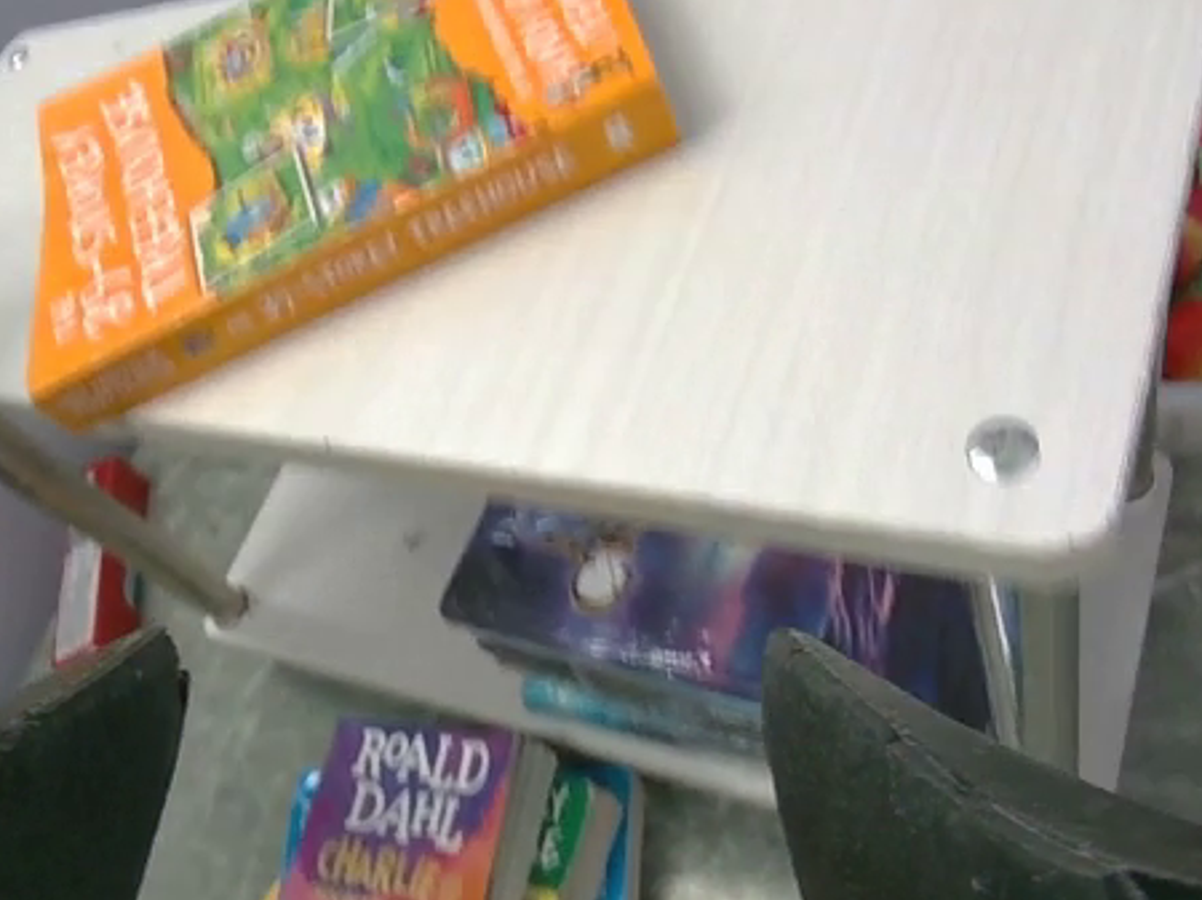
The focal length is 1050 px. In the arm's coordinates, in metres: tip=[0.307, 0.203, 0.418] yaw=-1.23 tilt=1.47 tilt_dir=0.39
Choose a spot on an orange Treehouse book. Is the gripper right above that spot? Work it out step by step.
Orange Treehouse book: pixel (450, 70)
Where the gripper would land: (617, 786)
Error right in the image ≈ -0.026 m
Error up in the image ≈ 0.194 m
Image right, in the arm's axes = (cos(yaw), sin(yaw)) = (cos(-1.23), sin(-1.23)) = (0.334, -0.942)
Image up, in the arm's axes = (-sin(yaw), cos(yaw)) = (0.942, 0.334)
Move = error right × image right + error up × image up = -0.026 × (0.334, -0.942) + 0.194 × (0.942, 0.334) = (0.174, 0.089) m
Target = tip + move = (0.307, 0.203) + (0.174, 0.089) = (0.481, 0.292) m
Length of the move = √(0.174² + 0.089²) = 0.195 m
Lined up (within 0.02 m)? 0.195 ≥ 0.02, so no
